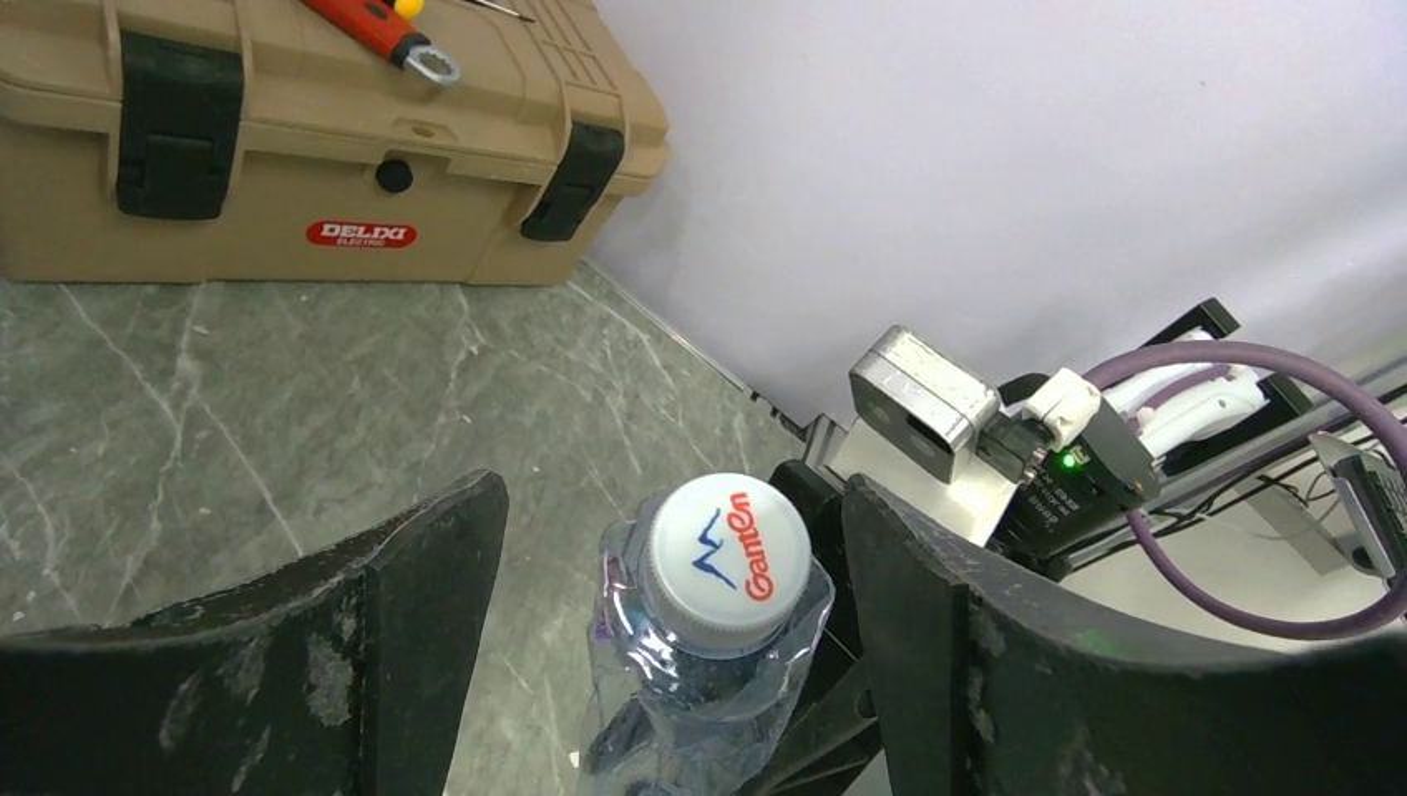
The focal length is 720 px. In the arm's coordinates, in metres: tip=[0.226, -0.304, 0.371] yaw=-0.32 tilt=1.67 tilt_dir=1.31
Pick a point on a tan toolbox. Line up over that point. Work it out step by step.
Tan toolbox: at (286, 161)
Going straight down, the gripper lands: below the image
Offset right in the image ≈ -0.173 m
Offset up in the image ≈ 0.322 m
Image right, in the arm's axes = (cos(yaw), sin(yaw)) = (cos(-0.32), sin(-0.32)) = (0.949, -0.315)
Image up, in the arm's axes = (-sin(yaw), cos(yaw)) = (0.315, 0.949)
Move = offset right × image right + offset up × image up = -0.173 × (0.949, -0.315) + 0.322 × (0.315, 0.949) = (-0.063, 0.360) m
Target = tip + move = (0.226, -0.304) + (-0.063, 0.360) = (0.163, 0.056) m
Length of the move = √((-0.063)² + 0.360²) = 0.365 m
Lined up before moving (within 0.02 m)? 0.365 ≥ 0.02, so no
